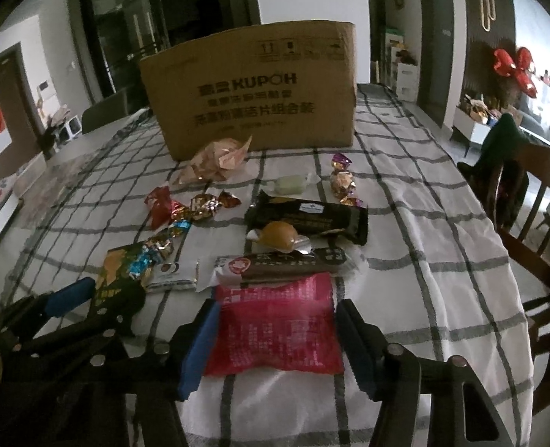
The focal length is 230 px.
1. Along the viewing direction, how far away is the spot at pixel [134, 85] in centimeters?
Roughly 138.4 centimeters
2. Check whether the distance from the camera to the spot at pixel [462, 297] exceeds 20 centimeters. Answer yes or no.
No
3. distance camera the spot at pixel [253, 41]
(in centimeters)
Roughly 17.2 centimeters
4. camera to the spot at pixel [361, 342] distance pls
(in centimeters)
Roughly 7.3 centimeters
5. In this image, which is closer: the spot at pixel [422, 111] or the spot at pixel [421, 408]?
The spot at pixel [421, 408]
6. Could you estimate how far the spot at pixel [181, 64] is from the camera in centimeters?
Roughly 18.7 centimeters
